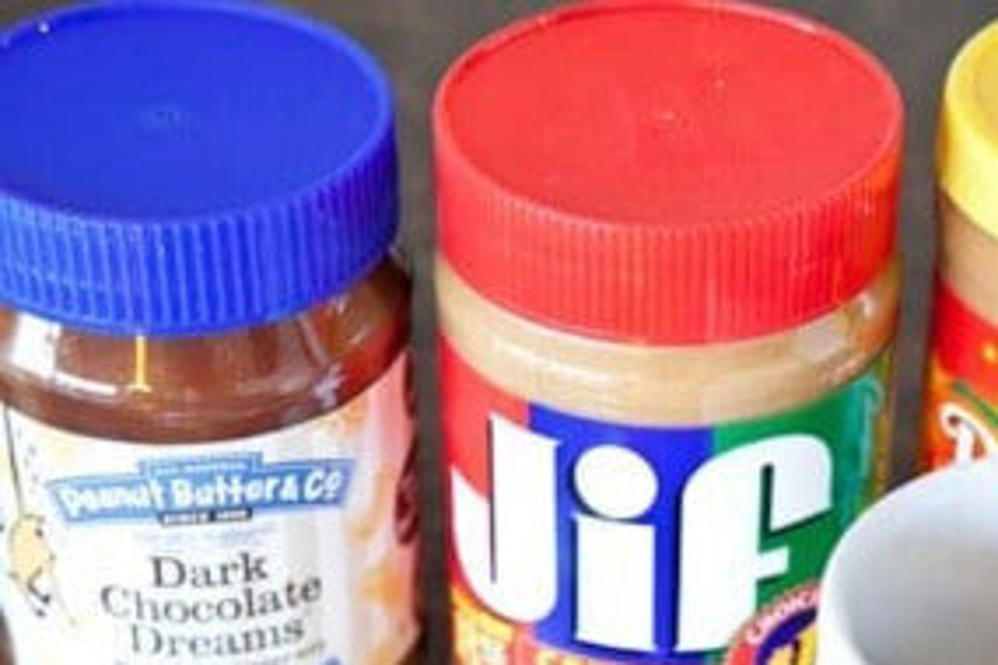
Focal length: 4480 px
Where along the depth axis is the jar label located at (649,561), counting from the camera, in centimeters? 89.7 centimeters
